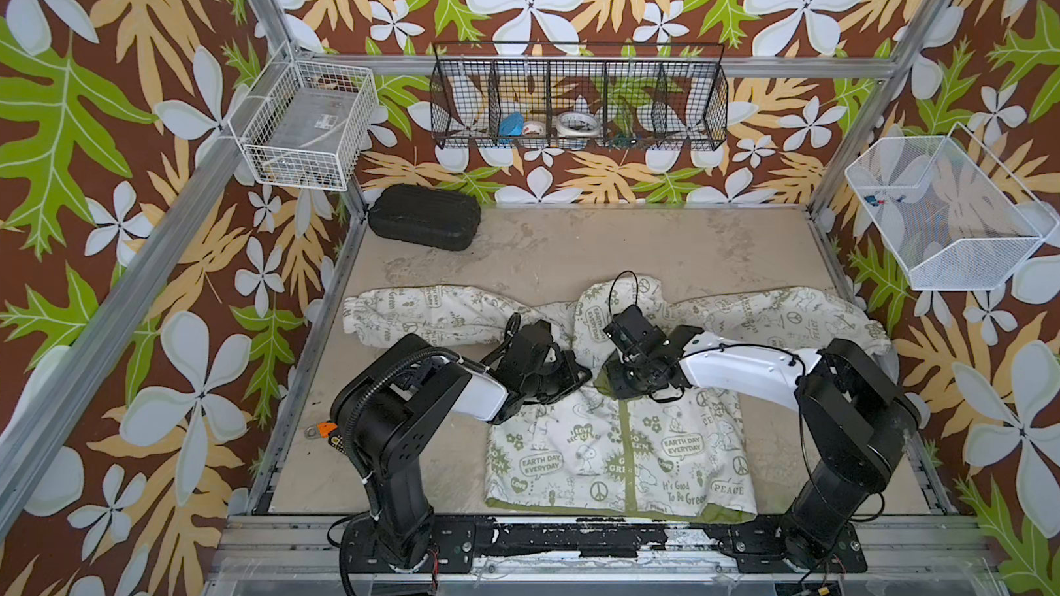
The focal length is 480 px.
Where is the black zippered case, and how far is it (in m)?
(437, 217), 1.140 m
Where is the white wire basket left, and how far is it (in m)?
(308, 123), 0.880 m
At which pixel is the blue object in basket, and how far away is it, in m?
(511, 125), 0.947 m
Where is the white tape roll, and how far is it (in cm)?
(568, 123), 100.1 cm
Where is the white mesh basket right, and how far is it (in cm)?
(953, 217), 82.8 cm
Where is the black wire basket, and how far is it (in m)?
(674, 96), 0.994 m
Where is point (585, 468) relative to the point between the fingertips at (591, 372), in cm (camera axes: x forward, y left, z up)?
-10.7, 1.6, -14.0
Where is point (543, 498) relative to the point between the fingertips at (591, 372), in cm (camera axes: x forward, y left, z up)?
-13.8, 8.7, -17.5
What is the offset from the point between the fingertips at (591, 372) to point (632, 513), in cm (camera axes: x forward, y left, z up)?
-15.1, -5.9, -19.4
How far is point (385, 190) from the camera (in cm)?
119.5
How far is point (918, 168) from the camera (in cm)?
90.7
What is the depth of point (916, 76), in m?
0.935
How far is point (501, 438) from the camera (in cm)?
85.7
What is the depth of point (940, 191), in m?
0.859
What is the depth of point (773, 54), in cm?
95.6
